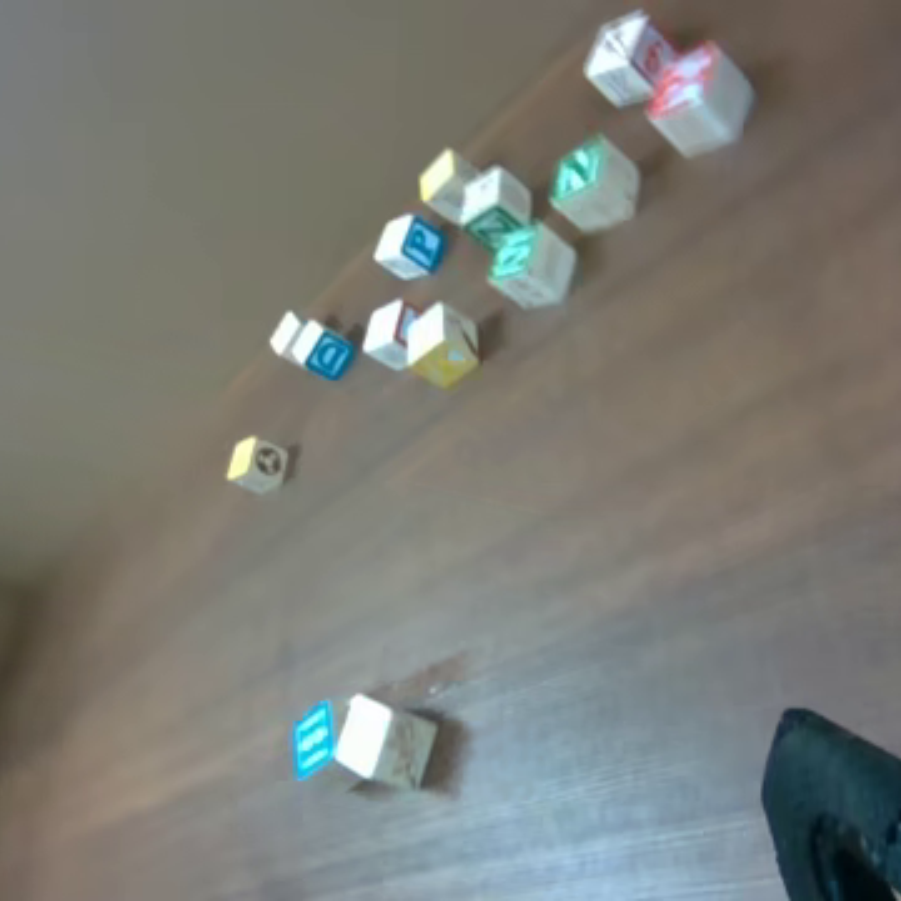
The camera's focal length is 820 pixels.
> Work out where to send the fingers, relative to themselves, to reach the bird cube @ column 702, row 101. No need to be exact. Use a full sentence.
In the end effector's own frame, reaching the bird cube @ column 702, row 101 takes a move of 143 mm to the right, 63 mm up and 321 mm forward.
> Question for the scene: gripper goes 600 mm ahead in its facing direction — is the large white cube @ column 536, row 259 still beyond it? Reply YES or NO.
NO
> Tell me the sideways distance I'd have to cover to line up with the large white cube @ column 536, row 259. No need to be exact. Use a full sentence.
The off-center distance of the large white cube @ column 536, row 259 from the gripper centerline is 80 mm to the right.
